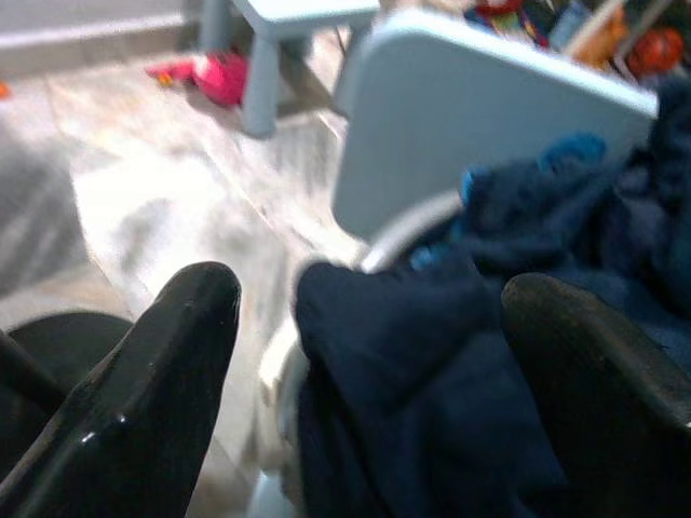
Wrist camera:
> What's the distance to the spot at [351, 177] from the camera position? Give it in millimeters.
Around 338 millimetres.
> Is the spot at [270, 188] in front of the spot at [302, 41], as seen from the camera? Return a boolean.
True
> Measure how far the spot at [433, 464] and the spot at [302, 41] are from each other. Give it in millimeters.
Around 1266 millimetres.
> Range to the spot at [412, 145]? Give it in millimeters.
Around 309 millimetres.
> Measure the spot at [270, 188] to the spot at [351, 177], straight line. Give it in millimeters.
Around 653 millimetres.
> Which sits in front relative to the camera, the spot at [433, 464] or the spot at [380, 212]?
The spot at [433, 464].
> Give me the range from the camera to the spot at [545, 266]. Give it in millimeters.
Around 195 millimetres.
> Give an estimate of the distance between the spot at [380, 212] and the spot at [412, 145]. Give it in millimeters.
Around 65 millimetres.
